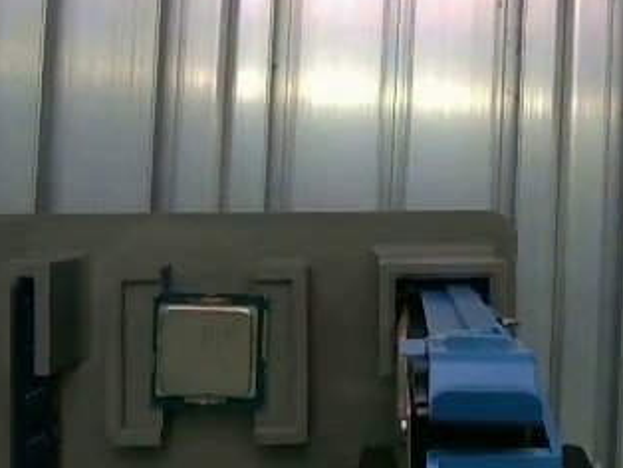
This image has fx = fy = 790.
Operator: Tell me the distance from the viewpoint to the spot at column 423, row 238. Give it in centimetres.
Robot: 26.7 centimeters
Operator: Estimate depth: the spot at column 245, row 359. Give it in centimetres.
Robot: 26.3 centimeters
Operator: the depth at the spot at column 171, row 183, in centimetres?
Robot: 28.6 centimeters
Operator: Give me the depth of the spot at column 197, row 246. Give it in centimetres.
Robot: 27.3 centimeters
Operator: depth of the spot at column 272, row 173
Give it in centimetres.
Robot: 28.4 centimeters
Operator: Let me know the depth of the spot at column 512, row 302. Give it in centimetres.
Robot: 27.1 centimeters
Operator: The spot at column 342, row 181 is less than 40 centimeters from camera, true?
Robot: yes
